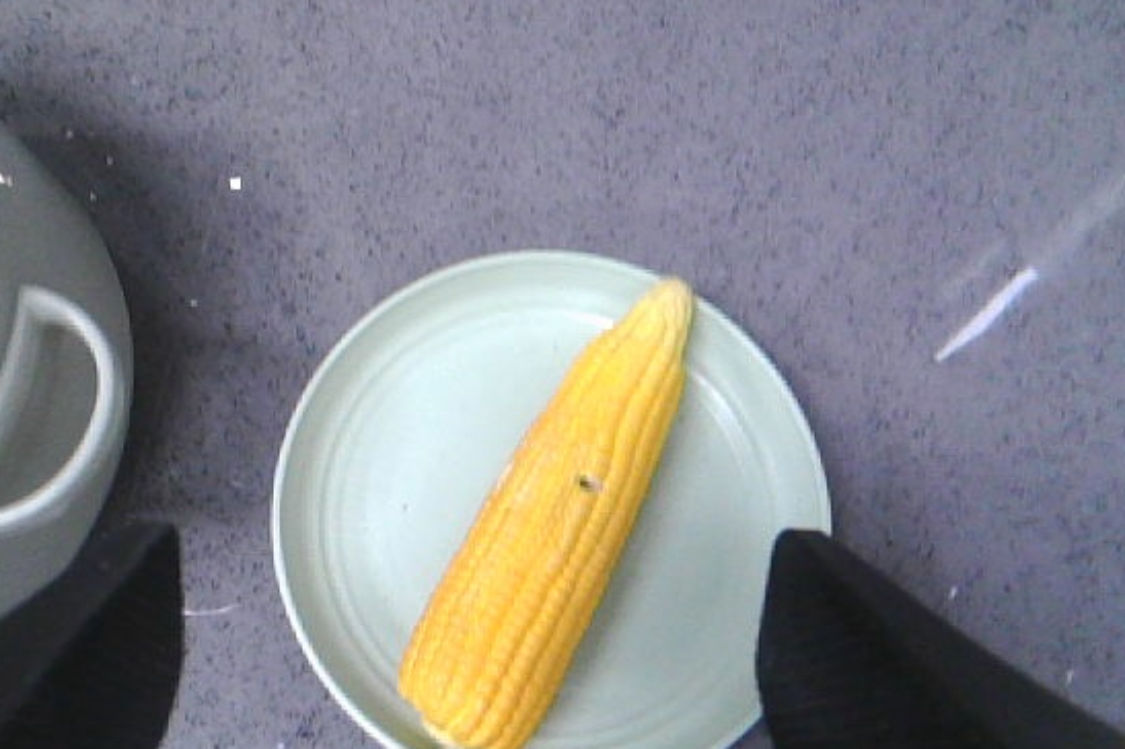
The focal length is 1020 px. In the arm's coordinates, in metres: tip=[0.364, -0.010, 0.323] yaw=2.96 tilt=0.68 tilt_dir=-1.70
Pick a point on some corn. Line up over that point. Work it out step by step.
Corn: pixel (515, 599)
Spot straight below the gripper: (494, 644)
Error right in the picture ~ 0.007 m
Error up in the picture ~ 0.013 m
Picture right, in the arm's axes = (cos(yaw), sin(yaw)) = (cos(2.96), sin(2.96)) = (-0.984, 0.181)
Picture up, in the arm's axes = (-sin(yaw), cos(yaw)) = (-0.181, -0.984)
Move = error right * picture right + error up * picture up = 0.007 * (-0.984, 0.181) + 0.013 * (-0.181, -0.984) = (-0.009, -0.012) m
Target = tip + move = (0.364, -0.010) + (-0.009, -0.012) = (0.355, -0.022) m
Length of the move = sqrt((-0.009)**2 + (-0.012)**2) = 0.015 m
Lined up before moving (within 0.02 m)? 0.015 < 0.02, so yes
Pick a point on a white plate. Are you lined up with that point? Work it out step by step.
White plate: pixel (406, 429)
Spot straight below the gripper: (494, 644)
Error right in the picture ~ -0.035 m
Error up in the picture ~ 0.079 m
Picture right, in the arm's axes = (cos(yaw), sin(yaw)) = (cos(2.96), sin(2.96)) = (-0.984, 0.181)
Picture up, in the arm's axes = (-sin(yaw), cos(yaw)) = (-0.181, -0.984)
Move = error right * picture right + error up * picture up = -0.035 * (-0.984, 0.181) + 0.079 * (-0.181, -0.984) = (0.020, -0.084) m
Target = tip + move = (0.364, -0.010) + (0.020, -0.084) = (0.384, -0.094) m
Length of the move = sqrt(0.020**2 + (-0.084)**2) = 0.086 m
Lined up (within 0.02 m)? 0.086 >= 0.02, so no
